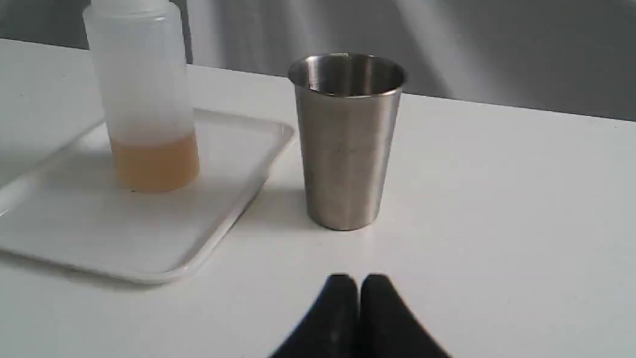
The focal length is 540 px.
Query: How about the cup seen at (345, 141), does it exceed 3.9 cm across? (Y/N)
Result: Y
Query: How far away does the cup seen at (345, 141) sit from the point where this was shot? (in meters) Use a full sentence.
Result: The depth of the cup seen at (345, 141) is 0.411 m.
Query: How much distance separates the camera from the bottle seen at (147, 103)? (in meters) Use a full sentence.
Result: The bottle seen at (147, 103) sits 0.435 m from the camera.
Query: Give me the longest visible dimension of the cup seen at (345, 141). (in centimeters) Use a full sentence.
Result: The overall length of the cup seen at (345, 141) works out to 14.9 cm.
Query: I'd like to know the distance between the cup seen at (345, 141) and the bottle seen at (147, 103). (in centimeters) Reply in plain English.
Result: Straight-line distance, the cup seen at (345, 141) to the bottle seen at (147, 103): 16.4 cm.
